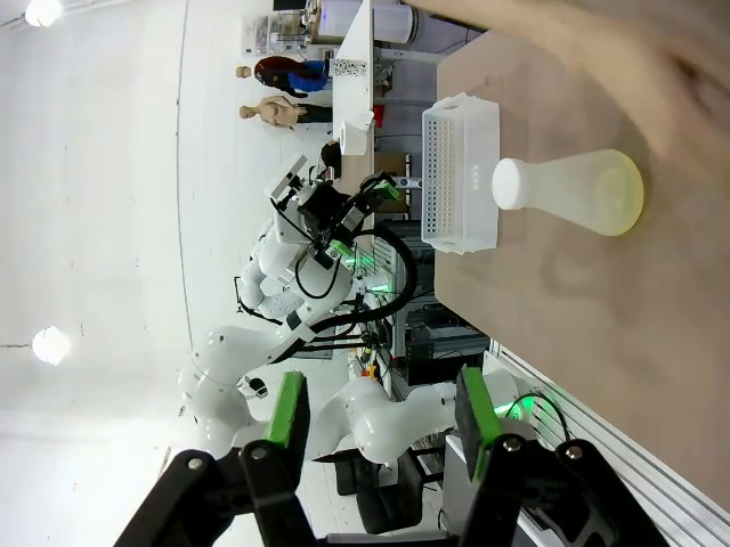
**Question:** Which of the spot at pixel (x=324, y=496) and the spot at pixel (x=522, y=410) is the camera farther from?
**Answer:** the spot at pixel (x=324, y=496)

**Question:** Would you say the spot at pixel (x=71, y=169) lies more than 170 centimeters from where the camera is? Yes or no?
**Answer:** yes

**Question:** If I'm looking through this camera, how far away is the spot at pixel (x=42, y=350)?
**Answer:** roughly 384 centimeters

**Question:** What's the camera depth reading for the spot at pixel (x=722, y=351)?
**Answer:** roughly 29 centimeters

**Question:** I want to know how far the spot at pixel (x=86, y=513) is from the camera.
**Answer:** roughly 222 centimeters

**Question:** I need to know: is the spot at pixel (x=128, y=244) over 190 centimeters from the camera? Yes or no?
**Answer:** yes

